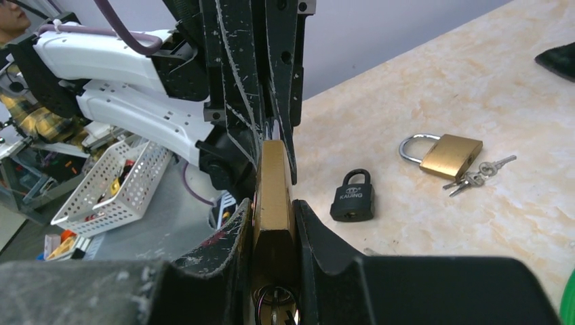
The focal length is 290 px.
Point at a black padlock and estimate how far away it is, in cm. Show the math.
Location: (352, 206)
Opposite edges: (335, 195), (373, 195)
Apparent span = 373 - 335 = 38 px
Physical span ≈ 5.2 cm
Depth = focal length × physical span / apparent span = 290 × 5.2 / 38 = 39.7 cm
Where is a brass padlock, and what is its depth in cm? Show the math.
Location: (449, 157)
Opposite edges: (399, 147), (473, 162)
Apparent span = √((473 - 399)² + (162 - 147)²) = 76 px
Physical span ≈ 10.1 cm
Depth = focal length × physical span / apparent span = 290 × 10.1 / 76 = 38.5 cm
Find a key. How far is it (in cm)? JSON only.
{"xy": [489, 168], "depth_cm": 35.4}
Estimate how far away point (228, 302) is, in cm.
6.9
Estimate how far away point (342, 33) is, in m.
0.65
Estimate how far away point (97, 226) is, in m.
0.68
